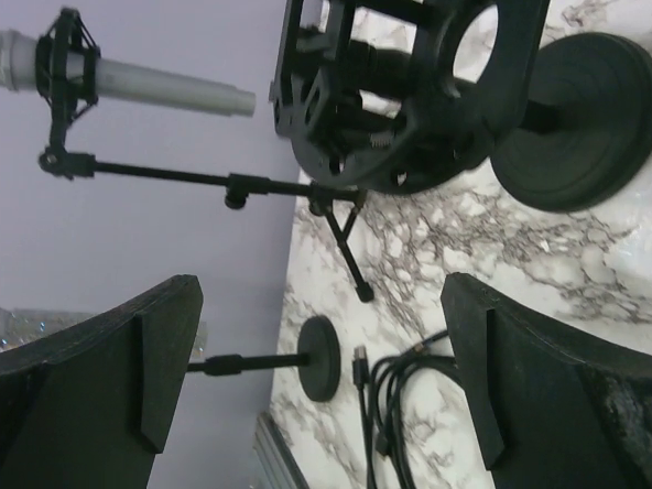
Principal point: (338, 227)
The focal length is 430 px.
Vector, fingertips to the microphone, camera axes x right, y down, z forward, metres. (-0.253, -0.156, 0.189)
